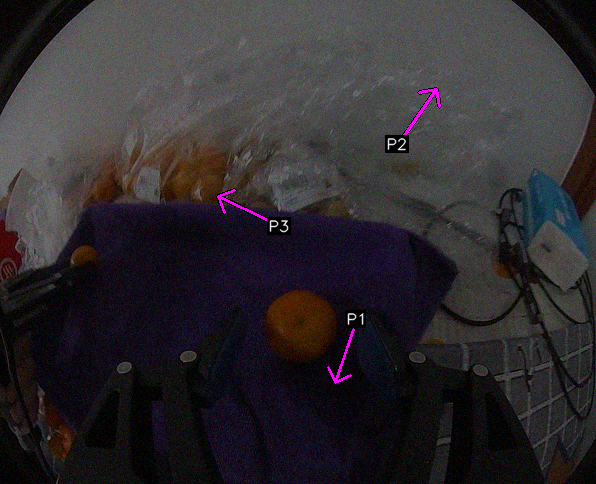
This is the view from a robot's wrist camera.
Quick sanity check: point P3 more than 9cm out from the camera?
yep

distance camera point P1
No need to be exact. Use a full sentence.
In this image, the depth of point P1 is roughly 12cm.

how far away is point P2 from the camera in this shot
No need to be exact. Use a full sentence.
The distance between the camera and point P2 comes out to 12cm.

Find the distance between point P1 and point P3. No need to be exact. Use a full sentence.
Taking depth into account, point P1 and point P3 are 19cm apart.

